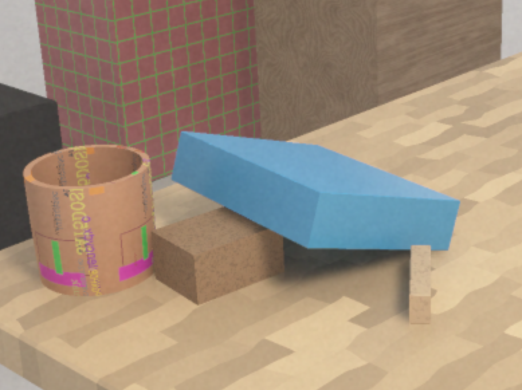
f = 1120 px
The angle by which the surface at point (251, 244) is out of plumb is 0°.
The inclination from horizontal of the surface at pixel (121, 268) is 88°.
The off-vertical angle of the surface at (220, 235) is 90°.
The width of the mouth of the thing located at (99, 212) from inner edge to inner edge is 0.067 m.
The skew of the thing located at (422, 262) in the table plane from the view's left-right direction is 82°.
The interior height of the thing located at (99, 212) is 0.064 m.
